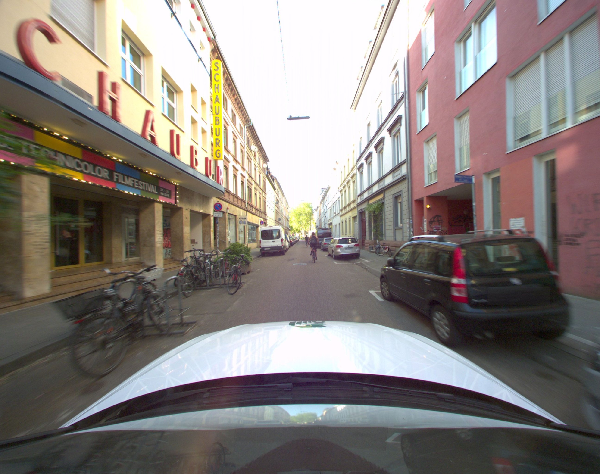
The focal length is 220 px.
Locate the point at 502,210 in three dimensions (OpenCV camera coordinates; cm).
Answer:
(573, -71, 649)

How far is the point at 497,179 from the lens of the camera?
6.76 m

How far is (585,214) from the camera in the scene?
181 inches

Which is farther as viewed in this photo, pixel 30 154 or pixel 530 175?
pixel 530 175

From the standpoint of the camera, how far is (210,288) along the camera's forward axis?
7149 mm

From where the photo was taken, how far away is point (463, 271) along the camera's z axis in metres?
3.00

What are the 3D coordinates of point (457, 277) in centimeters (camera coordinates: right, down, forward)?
(209, 57, 307)

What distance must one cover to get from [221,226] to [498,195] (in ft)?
54.7

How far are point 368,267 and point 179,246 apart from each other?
31.0 feet

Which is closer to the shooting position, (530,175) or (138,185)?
(530,175)

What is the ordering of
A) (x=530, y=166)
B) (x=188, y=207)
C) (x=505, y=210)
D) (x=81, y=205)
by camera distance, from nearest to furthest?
(x=530, y=166) → (x=505, y=210) → (x=81, y=205) → (x=188, y=207)

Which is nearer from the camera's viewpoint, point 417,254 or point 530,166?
point 417,254

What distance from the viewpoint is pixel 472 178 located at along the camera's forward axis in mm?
7353

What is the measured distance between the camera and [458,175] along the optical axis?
7.02m

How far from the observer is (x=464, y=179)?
23.4ft

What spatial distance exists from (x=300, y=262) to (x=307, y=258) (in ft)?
7.58

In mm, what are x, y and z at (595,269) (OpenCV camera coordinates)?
(5745, 663, 4421)

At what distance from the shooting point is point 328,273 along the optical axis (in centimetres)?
904

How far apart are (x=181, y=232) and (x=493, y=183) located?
1289 centimetres

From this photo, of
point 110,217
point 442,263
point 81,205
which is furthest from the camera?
point 110,217

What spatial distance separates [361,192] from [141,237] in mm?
17809

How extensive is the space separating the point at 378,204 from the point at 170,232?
45.6ft

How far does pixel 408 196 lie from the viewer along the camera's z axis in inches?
475
